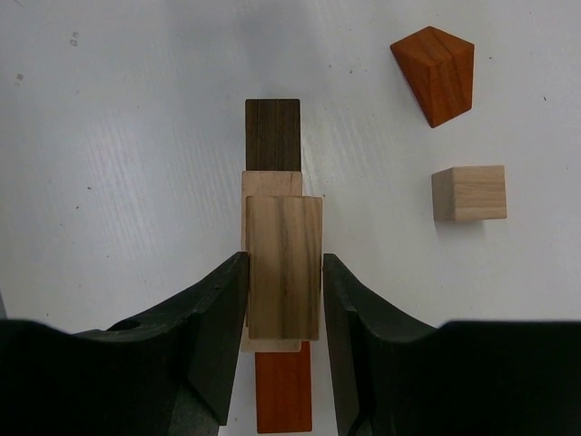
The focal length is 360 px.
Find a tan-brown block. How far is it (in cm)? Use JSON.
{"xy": [467, 193], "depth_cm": 19.3}
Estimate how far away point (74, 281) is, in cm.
21.5
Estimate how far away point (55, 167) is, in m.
0.216
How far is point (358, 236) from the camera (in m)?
0.220
